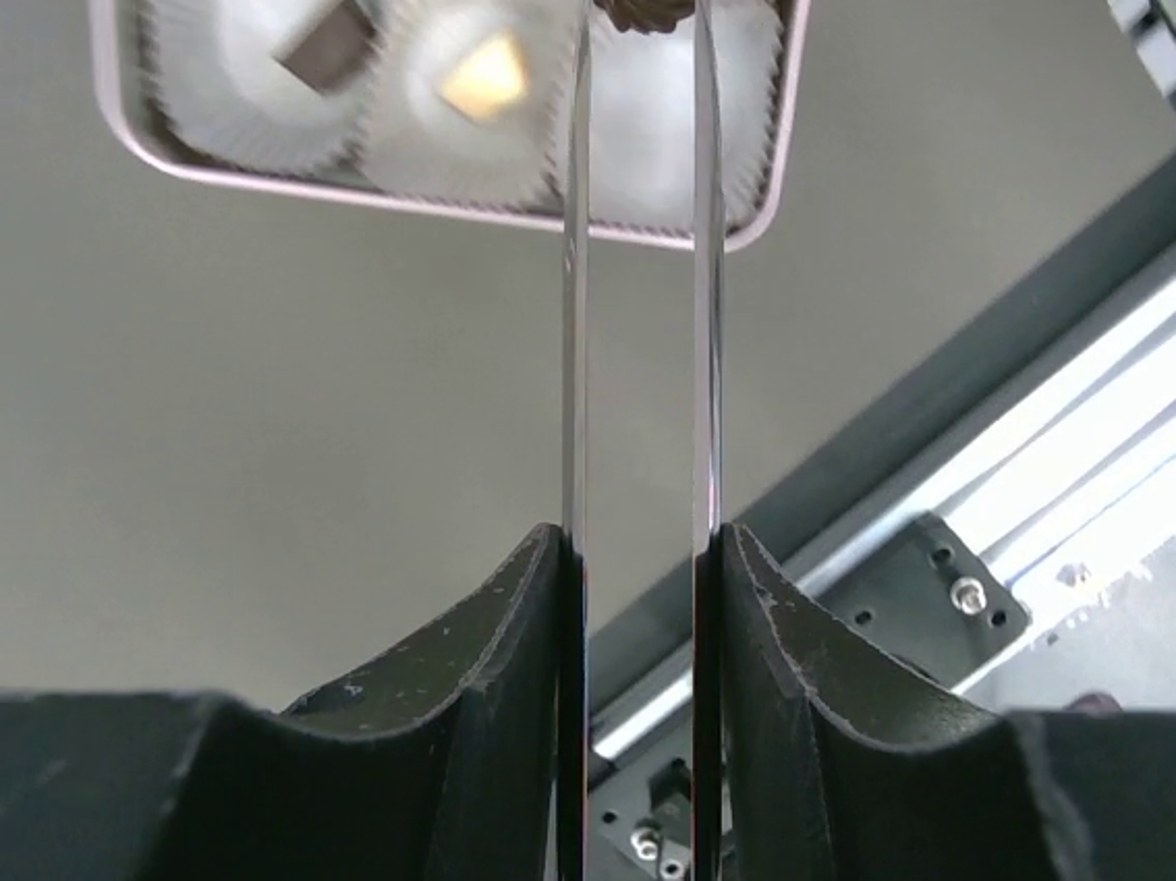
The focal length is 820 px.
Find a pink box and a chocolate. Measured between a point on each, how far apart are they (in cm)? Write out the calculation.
Pink box: pixel (117, 42), depth: about 21.1 cm
Chocolate: pixel (324, 57), depth: about 24.5 cm
Gap in the image plane: about 4.2 cm
Depth gap = 24.5 - 21.1 = 3.4 cm
Total distance = sqrt(gap in the image plane^2 + depth gap^2) = sqrt(4.2^2 + 3.4^2) = 5.4 cm
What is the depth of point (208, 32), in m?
0.244
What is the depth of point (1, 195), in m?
0.269
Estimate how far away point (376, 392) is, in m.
0.297
